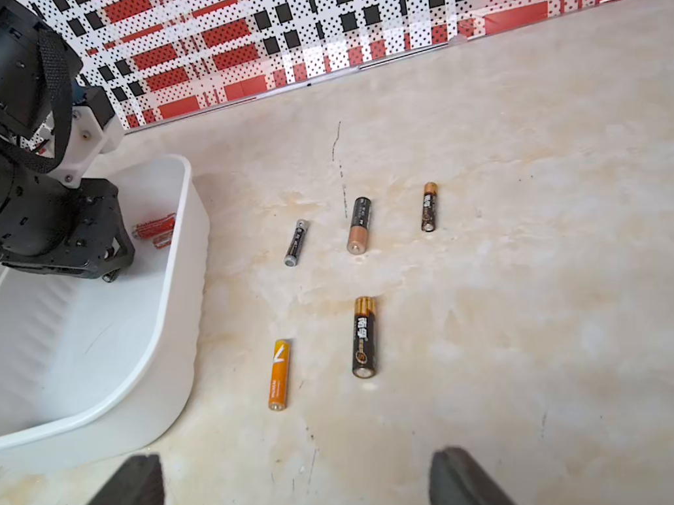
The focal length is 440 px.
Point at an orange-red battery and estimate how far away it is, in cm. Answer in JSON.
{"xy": [284, 344], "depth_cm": 29.4}
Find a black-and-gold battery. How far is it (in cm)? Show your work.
Position in the image: (367, 311)
Edge pixels: (364, 296), (364, 377)
Size in the image = 377 - 296 = 81 px
True size ~ 5.0 cm
Depth = focal length * true size / size in the image = 440 * 5.0 / 81 = 27.2 cm
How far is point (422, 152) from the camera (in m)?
0.399
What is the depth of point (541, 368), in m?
0.239
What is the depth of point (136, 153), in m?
0.585
